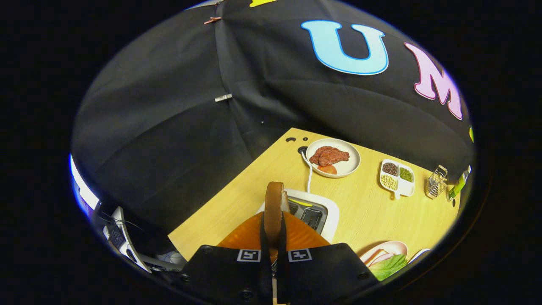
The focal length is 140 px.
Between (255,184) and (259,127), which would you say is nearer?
(255,184)

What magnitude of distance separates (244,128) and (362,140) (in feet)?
2.135

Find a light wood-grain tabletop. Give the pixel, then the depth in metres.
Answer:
[237,203], 0.396 metres

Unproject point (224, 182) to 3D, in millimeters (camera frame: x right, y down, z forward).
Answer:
(-332, 183, 859)

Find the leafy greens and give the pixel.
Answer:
(387, 267)

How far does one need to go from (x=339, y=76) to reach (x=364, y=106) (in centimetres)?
17.0

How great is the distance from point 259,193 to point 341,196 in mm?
250

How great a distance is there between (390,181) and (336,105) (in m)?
0.403

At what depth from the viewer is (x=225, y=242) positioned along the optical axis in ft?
0.255

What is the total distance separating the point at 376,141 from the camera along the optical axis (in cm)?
49.2

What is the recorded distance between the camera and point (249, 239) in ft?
0.280

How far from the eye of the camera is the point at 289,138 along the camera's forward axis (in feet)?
2.153

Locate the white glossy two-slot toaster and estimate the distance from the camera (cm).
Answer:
[328,209], 17.8 cm

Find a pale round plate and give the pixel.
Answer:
[396,246]

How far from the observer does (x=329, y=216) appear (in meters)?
0.171

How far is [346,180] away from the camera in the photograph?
16.01 inches

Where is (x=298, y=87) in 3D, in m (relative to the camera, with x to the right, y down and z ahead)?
(0.105, -0.363, 0.537)

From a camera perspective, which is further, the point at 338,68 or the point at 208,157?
the point at 208,157

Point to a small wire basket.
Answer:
[436, 182]

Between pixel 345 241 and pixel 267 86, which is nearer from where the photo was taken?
pixel 345 241

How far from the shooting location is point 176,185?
23.43 inches

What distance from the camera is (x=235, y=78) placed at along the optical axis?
0.602 m
